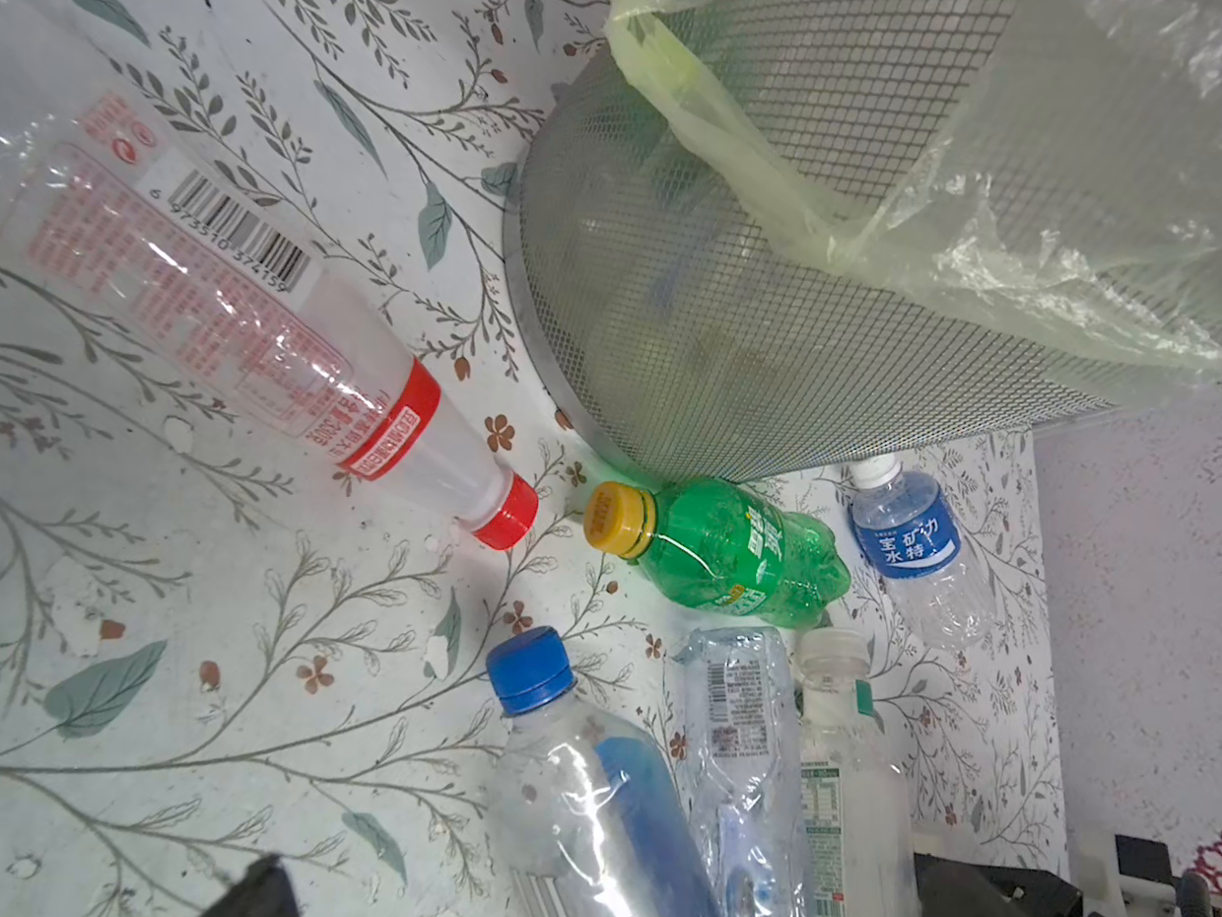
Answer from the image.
The green bottle seen at x=742, y=551: how wide?
(a) 2 centimetres
(b) 6 centimetres
(c) 4 centimetres
Answer:
b
what's the real distance the blue-labelled bottle seen at x=906, y=543 to the green bottle seen at x=742, y=551
(a) 20 centimetres
(b) 34 centimetres
Answer:
a
Ranking the red-capped bottle seen at x=169, y=246 and the blue-labelled bottle seen at x=906, y=543 by distance from the camera, which comes out farther?
(a) the red-capped bottle
(b) the blue-labelled bottle
Answer:
b
